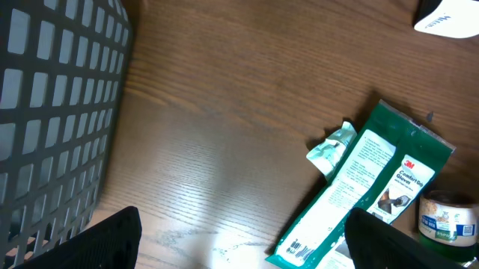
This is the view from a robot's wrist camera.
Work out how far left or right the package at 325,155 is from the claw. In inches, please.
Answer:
About 4.9 inches to the right.
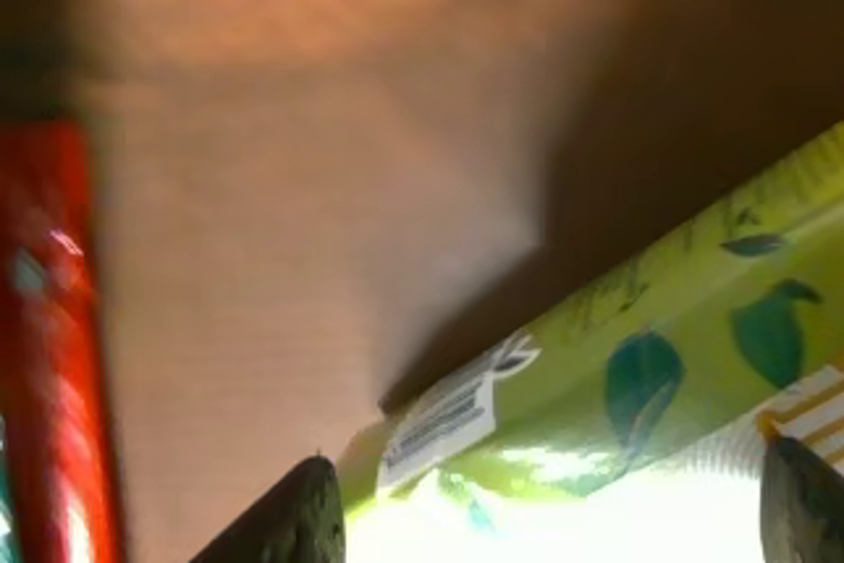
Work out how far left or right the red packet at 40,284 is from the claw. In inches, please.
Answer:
About 3.7 inches to the left.
